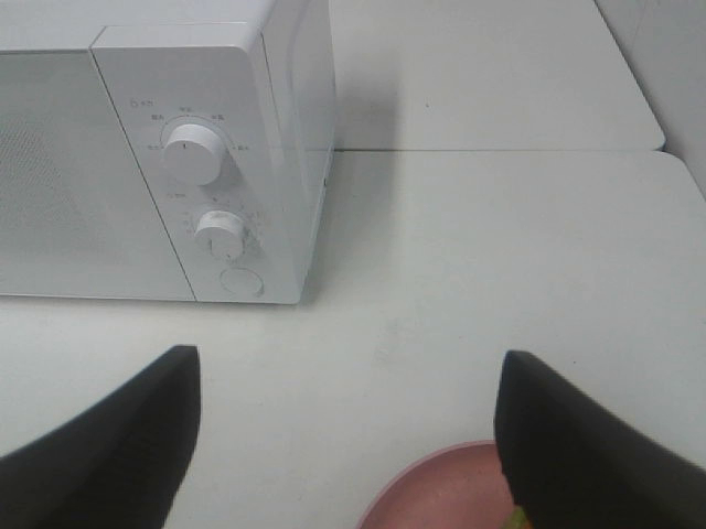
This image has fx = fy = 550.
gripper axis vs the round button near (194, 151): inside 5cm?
no
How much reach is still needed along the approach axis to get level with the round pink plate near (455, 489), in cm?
About 17.6cm, forward only.
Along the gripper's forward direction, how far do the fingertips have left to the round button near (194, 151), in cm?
The round button near (194, 151) is 23.4cm ahead.
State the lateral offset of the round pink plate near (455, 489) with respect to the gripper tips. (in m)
0.069m right or so.
